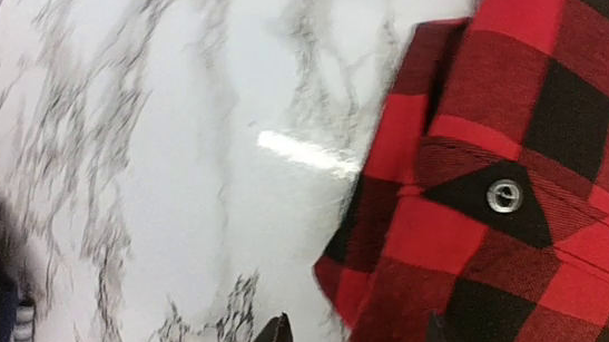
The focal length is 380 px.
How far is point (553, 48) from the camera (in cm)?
13.4
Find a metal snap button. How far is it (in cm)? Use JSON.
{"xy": [503, 195], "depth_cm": 12.3}
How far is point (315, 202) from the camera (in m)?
0.186
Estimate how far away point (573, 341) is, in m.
0.123
